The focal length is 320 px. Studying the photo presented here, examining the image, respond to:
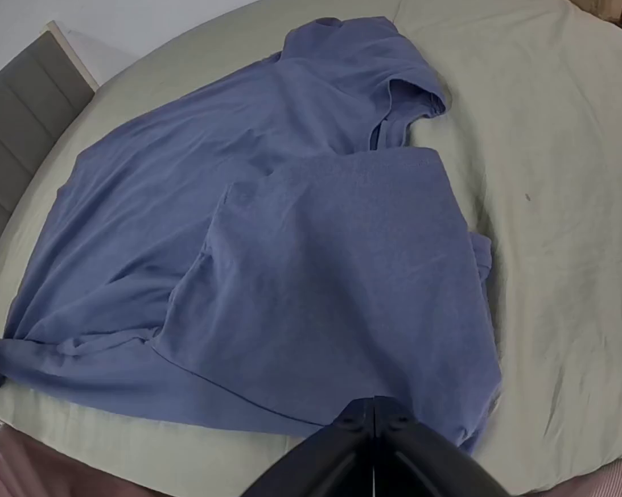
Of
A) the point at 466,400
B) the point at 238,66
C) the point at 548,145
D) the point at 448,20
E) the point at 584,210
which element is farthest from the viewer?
the point at 238,66

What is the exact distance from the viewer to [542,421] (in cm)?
12.0

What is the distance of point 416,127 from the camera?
0.260 meters

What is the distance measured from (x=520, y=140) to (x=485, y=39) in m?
0.222

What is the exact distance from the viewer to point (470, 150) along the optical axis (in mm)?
227

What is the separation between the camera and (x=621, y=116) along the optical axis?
197mm

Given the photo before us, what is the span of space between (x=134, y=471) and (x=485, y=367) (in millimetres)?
257

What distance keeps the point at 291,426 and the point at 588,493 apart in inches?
6.79

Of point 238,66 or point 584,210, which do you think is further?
point 238,66

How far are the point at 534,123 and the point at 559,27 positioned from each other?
29.6cm

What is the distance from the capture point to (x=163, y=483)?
176mm

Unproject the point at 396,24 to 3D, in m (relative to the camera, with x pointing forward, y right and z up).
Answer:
(0.410, 0.115, 0.348)

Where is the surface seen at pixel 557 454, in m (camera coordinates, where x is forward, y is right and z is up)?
(0.109, 0.122, -0.107)

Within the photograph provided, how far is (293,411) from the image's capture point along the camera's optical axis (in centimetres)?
16.3

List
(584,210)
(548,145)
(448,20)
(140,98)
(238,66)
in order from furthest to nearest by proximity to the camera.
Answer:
(140,98) → (238,66) → (448,20) → (548,145) → (584,210)

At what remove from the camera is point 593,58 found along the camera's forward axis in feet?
0.834

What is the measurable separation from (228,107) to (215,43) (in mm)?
401

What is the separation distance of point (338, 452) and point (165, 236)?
0.262 metres

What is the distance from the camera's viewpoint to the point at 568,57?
0.264 metres

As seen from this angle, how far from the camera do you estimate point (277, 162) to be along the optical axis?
0.941 ft

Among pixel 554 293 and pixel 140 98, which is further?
pixel 140 98

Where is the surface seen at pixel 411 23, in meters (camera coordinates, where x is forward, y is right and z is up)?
(0.398, 0.134, 0.344)

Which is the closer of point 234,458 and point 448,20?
point 234,458
